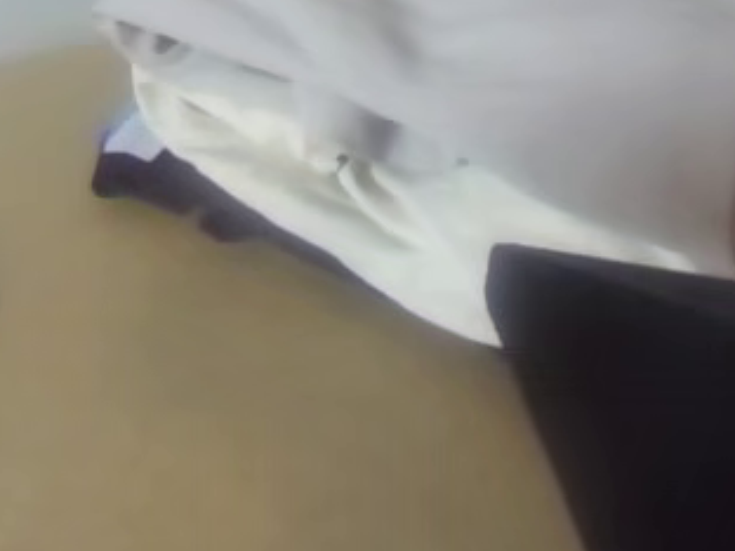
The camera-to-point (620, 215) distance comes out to 16 centimeters.
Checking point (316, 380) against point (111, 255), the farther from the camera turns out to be point (111, 255).
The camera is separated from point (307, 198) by 28 centimeters.
